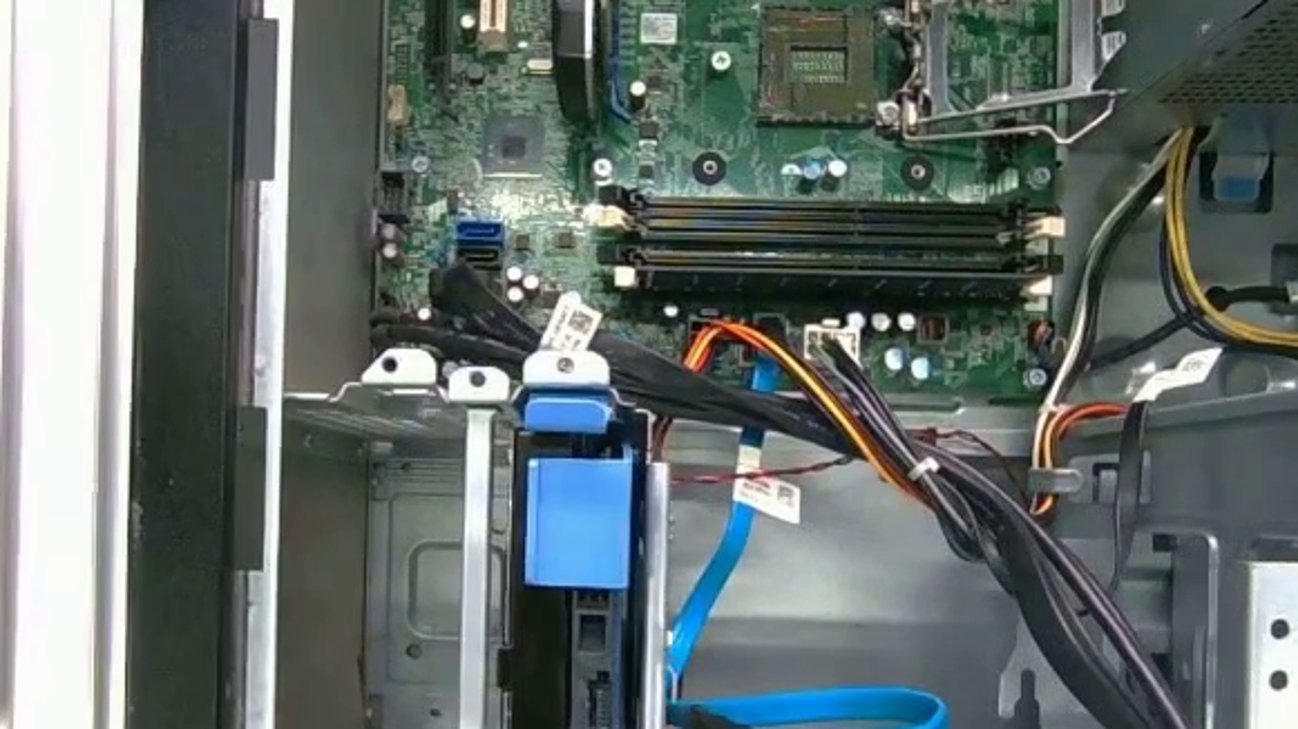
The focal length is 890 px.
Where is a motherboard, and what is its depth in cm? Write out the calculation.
Pixel: (660, 135)
Edge pixels: (380, 174), (1055, 174)
Size in pixels = 1055 − 380 = 675 px
True size ≈ 24.2 cm
Distance from the camera = focal length × true size ÷ size in pixels = 890 × 24.2 ÷ 675 = 31.9 cm
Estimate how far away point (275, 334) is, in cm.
17.3
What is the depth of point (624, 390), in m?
0.260
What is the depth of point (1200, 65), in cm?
26.3
